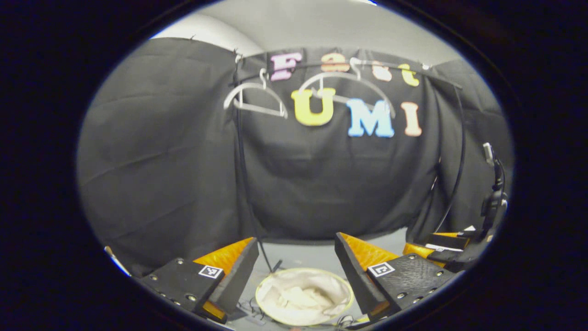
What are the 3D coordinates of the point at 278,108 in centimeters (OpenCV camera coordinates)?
(-11.4, -50.8, 102.7)

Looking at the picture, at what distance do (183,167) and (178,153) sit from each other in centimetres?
10.8

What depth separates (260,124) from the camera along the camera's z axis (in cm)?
105.8

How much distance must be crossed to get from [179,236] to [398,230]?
6.387 ft

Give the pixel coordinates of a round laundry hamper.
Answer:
(304,296)

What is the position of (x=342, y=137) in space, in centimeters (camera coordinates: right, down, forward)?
(34.0, -23.8, 96.3)

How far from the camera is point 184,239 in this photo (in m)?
0.686

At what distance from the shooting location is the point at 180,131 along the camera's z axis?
28.31 inches

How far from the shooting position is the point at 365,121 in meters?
0.903

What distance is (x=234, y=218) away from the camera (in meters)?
1.113

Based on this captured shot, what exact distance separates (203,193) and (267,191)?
513mm

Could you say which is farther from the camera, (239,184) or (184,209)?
(239,184)

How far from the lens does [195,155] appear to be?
847mm

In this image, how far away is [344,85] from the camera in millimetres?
894

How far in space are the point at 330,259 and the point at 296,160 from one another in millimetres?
989

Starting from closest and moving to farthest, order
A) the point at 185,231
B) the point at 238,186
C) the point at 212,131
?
the point at 185,231, the point at 212,131, the point at 238,186

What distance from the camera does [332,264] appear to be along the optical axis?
0.922m
